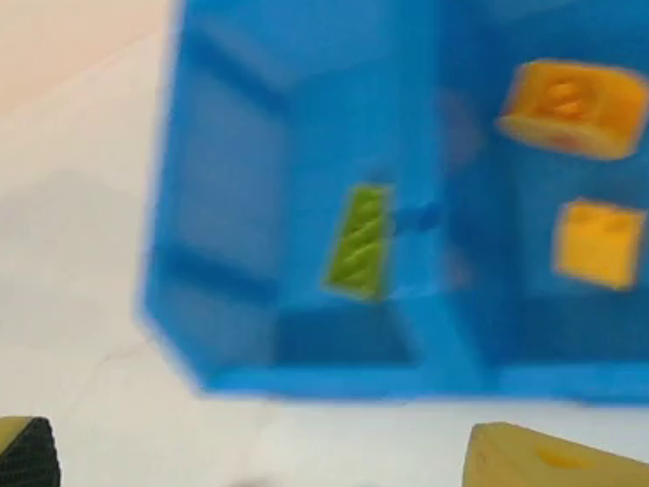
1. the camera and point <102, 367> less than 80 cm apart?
yep
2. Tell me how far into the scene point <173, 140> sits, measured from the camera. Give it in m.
About 0.378 m from the camera.
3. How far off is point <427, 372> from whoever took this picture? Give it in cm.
I'd estimate 31.5 cm.
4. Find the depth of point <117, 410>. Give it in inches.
That's 19.2 in.
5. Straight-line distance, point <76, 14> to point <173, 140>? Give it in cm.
They're about 26.0 cm apart.
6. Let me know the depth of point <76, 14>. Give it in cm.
Maybe 55.7 cm.
